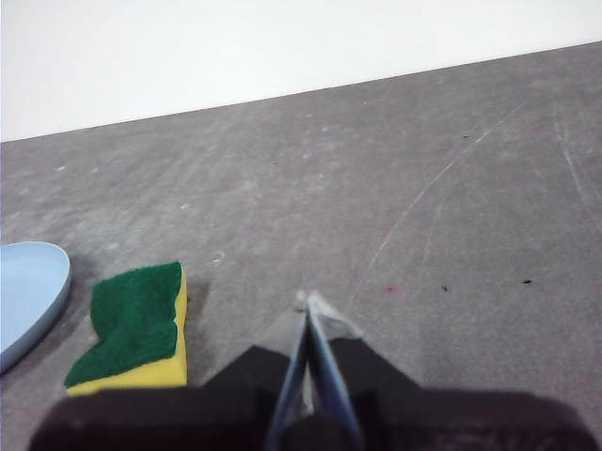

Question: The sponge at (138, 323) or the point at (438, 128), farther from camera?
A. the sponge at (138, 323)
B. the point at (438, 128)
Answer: B

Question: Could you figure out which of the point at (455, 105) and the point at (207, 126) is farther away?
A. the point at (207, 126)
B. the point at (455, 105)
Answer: A

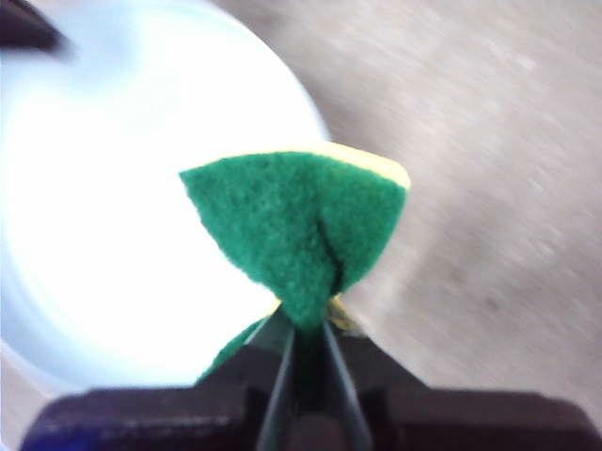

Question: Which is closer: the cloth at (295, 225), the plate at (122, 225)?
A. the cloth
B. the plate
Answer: A

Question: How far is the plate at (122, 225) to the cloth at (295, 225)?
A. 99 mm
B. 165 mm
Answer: B

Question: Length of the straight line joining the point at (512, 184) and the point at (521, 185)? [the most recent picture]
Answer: 4 mm

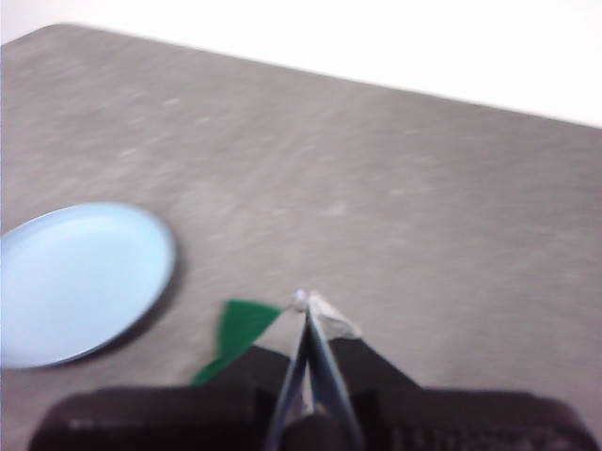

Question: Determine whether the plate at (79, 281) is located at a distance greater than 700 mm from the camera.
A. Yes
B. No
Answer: B

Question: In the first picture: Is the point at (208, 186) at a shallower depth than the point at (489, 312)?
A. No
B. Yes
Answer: A

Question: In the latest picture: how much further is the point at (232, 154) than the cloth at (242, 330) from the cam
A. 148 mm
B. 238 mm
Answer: B

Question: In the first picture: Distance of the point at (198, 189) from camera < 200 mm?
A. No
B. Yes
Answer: A

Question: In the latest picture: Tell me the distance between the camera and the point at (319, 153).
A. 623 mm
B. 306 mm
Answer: A

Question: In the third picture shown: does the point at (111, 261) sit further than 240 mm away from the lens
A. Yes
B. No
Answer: A

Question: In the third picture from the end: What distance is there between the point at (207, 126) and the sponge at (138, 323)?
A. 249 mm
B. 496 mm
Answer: B

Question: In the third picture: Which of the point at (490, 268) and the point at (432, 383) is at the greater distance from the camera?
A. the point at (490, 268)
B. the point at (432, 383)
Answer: A

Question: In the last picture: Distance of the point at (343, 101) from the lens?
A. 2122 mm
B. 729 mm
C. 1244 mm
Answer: B

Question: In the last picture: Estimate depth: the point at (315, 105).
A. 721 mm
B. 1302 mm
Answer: A

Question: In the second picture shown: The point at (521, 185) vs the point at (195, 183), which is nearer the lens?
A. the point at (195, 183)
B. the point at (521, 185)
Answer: A

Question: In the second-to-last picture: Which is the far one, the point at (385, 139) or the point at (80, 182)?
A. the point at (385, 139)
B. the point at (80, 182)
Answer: A

